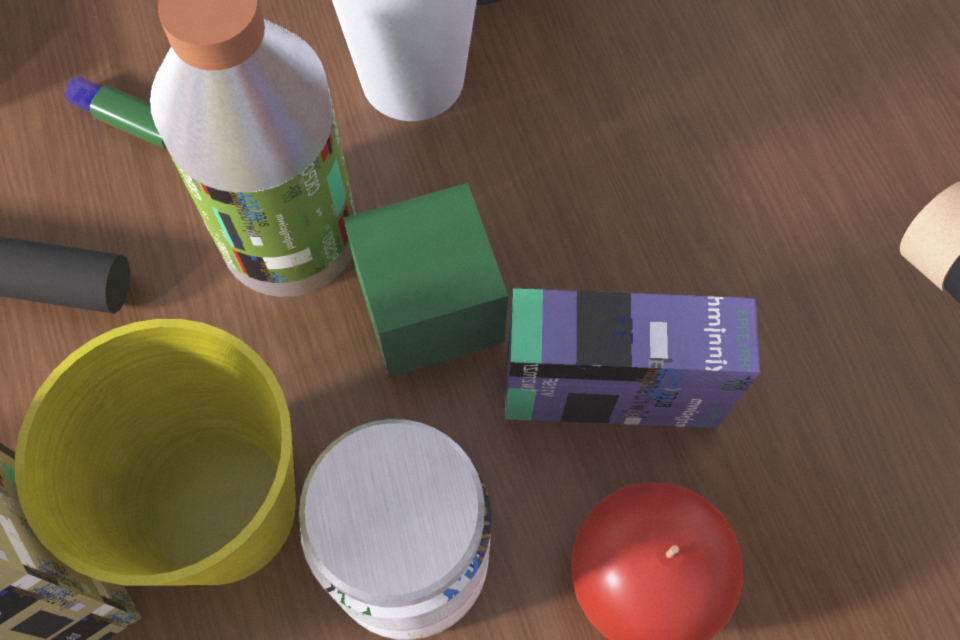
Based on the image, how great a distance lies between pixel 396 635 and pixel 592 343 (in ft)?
0.417

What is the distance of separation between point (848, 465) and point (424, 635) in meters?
0.183

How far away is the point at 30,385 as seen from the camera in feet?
1.444

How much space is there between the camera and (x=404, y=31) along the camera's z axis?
41.6 centimetres

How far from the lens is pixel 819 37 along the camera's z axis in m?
0.508

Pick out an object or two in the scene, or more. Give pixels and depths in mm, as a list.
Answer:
- cube [428, 279]: 404 mm
- box [629, 357]: 370 mm

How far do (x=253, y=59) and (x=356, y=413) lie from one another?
0.521 ft

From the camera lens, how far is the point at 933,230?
306 mm

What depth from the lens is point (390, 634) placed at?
383 mm

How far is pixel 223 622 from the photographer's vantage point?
40.5 cm

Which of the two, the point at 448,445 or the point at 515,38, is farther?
the point at 515,38

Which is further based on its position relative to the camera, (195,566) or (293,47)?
(293,47)

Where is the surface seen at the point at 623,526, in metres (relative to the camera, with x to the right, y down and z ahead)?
(0.050, 0.072, 0.368)

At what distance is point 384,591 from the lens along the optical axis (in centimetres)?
31.4

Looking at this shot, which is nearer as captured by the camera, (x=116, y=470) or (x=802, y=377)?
(x=116, y=470)

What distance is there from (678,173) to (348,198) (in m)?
0.152

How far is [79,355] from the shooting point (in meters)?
0.346

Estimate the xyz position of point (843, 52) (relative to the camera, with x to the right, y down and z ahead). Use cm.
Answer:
(17.3, -12.7, 50.5)
